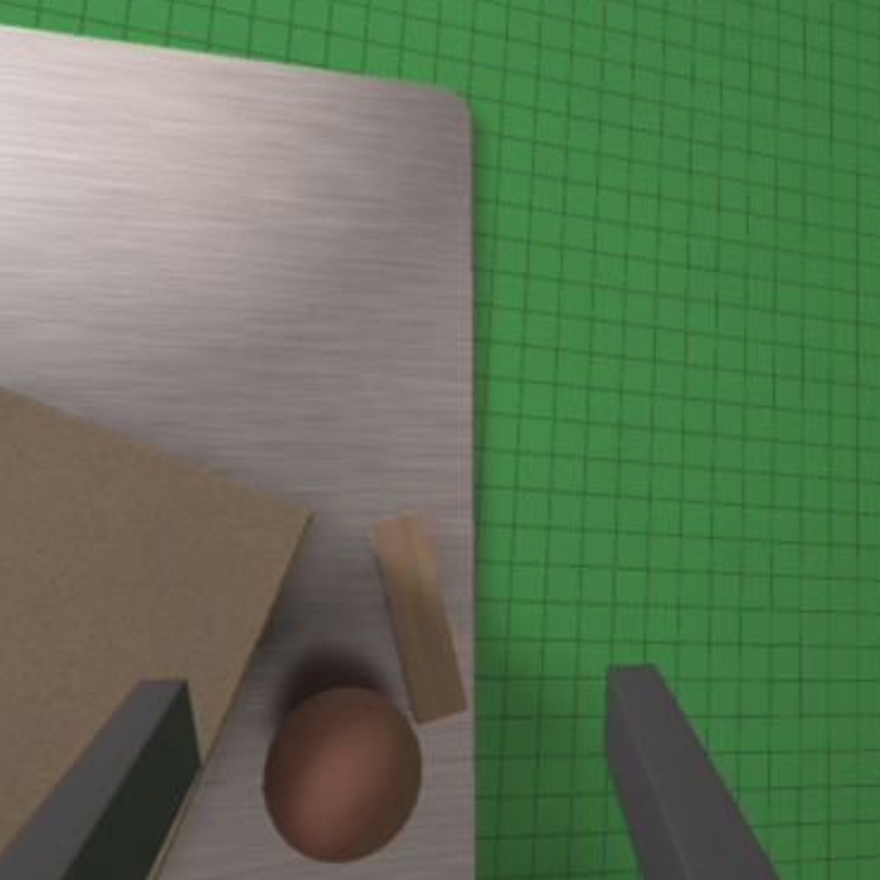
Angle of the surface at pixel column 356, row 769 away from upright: 68 degrees
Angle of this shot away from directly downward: 12 degrees
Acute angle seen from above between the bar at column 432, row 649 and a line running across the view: 76 degrees
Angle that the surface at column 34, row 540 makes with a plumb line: 90 degrees
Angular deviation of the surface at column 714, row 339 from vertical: 90 degrees
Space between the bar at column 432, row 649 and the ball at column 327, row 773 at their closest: 0.5 cm
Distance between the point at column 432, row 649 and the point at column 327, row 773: 5.1 cm
